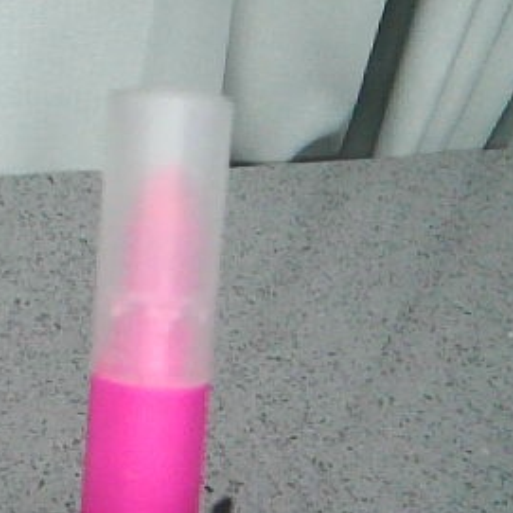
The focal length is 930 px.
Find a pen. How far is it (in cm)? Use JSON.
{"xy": [169, 135], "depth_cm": 10.7}
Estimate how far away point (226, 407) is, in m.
0.346
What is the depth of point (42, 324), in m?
0.358
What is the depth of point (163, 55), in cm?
39.9
